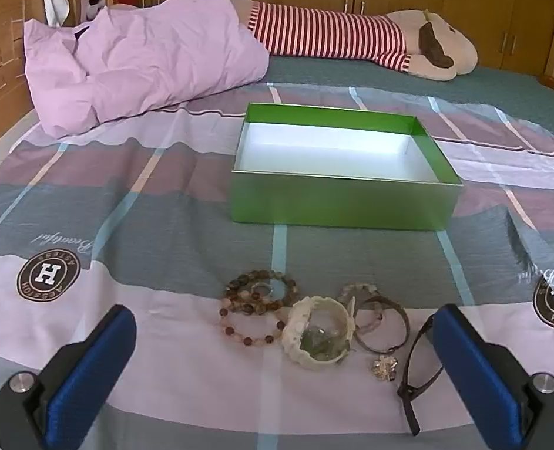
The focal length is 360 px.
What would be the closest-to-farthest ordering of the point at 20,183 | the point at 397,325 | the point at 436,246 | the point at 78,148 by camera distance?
the point at 397,325 → the point at 436,246 → the point at 20,183 → the point at 78,148

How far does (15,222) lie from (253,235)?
0.33 meters

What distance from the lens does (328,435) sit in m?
0.24

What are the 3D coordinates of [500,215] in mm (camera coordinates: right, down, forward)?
(311, -9, 434)

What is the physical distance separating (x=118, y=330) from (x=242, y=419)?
19.7 centimetres

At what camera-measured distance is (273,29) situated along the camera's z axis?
993mm

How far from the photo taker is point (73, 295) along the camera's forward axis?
1.055ft

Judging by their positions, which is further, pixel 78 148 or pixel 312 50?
pixel 312 50

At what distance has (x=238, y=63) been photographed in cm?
73.5

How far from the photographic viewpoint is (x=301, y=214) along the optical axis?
41.8 cm

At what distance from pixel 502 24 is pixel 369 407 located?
5.395ft

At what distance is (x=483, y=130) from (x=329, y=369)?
67.7 cm

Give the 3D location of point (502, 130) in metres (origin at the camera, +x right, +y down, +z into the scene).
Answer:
(0.534, -0.218, 0.716)

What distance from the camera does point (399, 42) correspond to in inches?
39.51

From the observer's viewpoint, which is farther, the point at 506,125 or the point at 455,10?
the point at 455,10

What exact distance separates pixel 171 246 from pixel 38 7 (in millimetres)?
656

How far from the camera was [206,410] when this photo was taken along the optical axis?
25.4 cm

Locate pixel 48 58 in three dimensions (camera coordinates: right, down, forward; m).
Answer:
(-0.447, -0.316, 0.543)

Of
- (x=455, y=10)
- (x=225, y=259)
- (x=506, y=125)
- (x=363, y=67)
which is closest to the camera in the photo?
(x=225, y=259)

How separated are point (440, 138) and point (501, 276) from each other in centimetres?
36.9

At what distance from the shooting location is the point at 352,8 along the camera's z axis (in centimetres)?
116.3

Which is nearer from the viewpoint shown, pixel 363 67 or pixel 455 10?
pixel 363 67

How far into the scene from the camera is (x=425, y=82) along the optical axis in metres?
0.95
